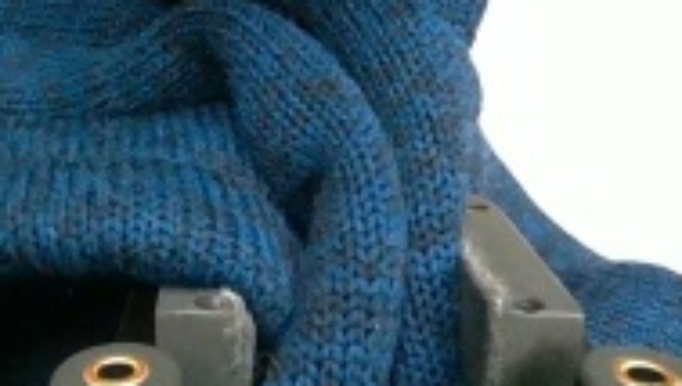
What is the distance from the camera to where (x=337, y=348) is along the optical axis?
8.0 centimetres

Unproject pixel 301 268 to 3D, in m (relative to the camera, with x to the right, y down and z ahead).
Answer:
(-0.005, 0.008, 0.086)

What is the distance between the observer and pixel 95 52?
0.318 feet

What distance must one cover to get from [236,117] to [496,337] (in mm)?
39

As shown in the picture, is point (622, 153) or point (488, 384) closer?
point (488, 384)

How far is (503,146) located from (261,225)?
0.149m

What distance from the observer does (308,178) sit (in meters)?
0.089

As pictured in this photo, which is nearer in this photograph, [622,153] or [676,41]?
[622,153]

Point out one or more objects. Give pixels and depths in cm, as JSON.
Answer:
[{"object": "knit", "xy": [41, 131], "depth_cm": 9.0}]

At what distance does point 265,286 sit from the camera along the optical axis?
0.271ft

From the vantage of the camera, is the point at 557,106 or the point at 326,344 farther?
the point at 557,106

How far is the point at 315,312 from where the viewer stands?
0.082m

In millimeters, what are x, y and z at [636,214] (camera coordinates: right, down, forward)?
(80, 6, 223)

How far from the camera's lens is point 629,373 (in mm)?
75

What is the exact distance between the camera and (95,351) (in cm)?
7.3

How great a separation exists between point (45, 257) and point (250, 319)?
0.022m

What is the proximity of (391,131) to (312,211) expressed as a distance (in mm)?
14

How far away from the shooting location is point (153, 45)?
0.310 feet
